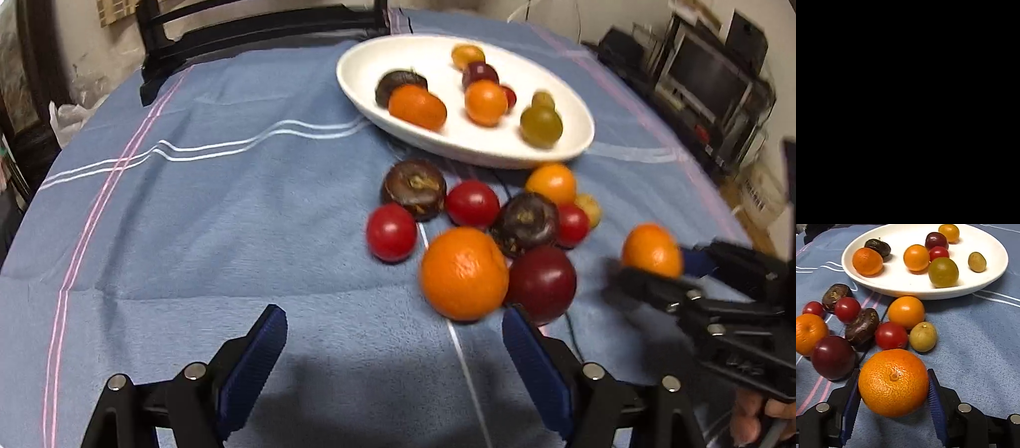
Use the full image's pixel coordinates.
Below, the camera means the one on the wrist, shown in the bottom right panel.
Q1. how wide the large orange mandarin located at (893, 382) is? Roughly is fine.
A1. ~0.04 m.

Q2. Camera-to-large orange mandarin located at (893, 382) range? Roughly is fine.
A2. ~0.09 m.

